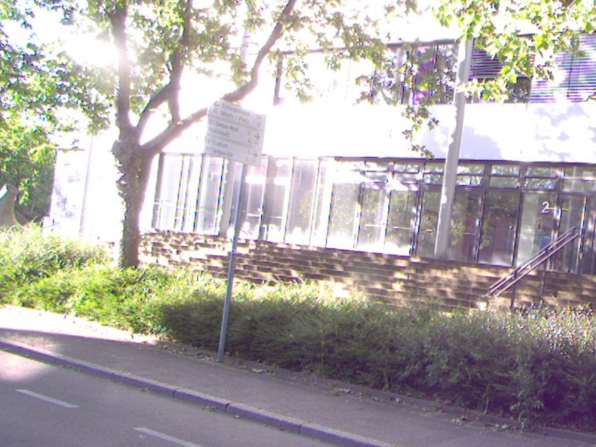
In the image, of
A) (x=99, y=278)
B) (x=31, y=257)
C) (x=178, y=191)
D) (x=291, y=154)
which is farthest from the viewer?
(x=178, y=191)

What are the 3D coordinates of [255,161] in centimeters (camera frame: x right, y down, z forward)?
(-54, -84, 1182)

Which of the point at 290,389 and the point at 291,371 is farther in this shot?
the point at 291,371

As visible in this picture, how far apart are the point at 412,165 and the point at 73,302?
1893 cm

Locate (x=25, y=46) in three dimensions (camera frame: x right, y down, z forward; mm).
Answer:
(-6797, -4288, 22635)

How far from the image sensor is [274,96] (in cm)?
3092

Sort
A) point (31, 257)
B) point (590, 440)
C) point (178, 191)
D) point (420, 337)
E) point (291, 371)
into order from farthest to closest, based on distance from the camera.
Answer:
point (178, 191) > point (31, 257) > point (291, 371) > point (420, 337) > point (590, 440)

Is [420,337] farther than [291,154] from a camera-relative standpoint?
No

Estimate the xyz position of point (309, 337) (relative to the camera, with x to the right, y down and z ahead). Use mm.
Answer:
(176, 1515, 11011)

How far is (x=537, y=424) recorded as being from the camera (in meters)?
8.32

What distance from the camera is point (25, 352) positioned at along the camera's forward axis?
11524 millimetres

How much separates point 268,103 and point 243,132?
768 inches

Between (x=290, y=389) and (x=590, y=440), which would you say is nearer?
(x=590, y=440)

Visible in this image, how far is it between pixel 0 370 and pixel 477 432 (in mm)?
5623

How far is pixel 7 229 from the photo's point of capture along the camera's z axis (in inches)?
790

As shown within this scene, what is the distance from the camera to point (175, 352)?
12270 millimetres

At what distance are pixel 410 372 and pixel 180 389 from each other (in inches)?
106

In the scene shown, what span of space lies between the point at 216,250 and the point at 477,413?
53.0 ft

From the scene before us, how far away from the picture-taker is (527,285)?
17.4 m

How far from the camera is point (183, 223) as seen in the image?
30.8 metres

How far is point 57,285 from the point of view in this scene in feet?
49.0

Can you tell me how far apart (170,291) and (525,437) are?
744cm

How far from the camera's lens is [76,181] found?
127 ft
